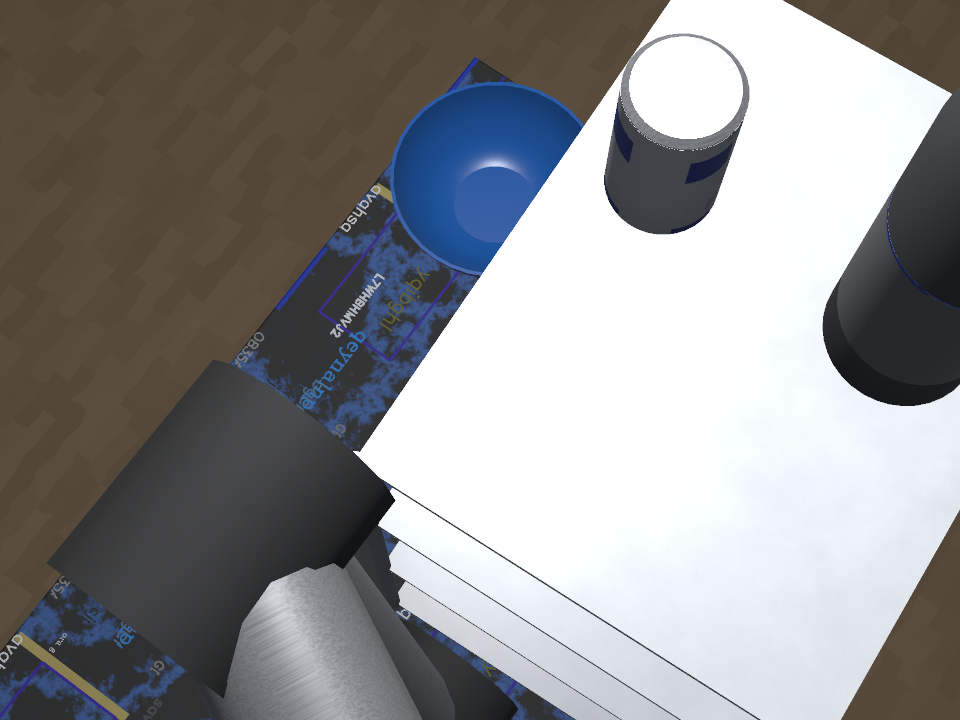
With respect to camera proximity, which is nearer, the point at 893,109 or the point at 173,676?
the point at 893,109

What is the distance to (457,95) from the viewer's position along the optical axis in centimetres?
142.6

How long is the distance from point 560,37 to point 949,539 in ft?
3.015

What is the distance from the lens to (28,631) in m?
1.341

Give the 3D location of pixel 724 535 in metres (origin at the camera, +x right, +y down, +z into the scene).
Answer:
(0.132, 0.095, 0.897)

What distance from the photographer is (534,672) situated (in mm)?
1327

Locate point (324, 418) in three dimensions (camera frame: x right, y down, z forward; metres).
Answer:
(-0.131, 0.049, 1.397)

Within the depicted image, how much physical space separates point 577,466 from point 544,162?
1.953 ft

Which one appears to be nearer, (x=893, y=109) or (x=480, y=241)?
(x=893, y=109)

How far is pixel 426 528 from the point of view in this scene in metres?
1.052

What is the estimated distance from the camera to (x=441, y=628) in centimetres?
133.8

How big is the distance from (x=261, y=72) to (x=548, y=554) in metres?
1.688

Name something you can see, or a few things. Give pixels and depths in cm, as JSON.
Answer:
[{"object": "bowl", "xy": [476, 168], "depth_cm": 146.3}]

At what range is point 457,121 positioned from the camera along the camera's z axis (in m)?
1.447

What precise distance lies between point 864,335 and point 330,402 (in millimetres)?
631

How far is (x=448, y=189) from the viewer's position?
1.455 meters

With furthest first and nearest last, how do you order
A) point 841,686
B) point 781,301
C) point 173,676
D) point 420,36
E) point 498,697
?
point 420,36
point 173,676
point 498,697
point 781,301
point 841,686

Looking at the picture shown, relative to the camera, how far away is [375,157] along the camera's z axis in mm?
2412
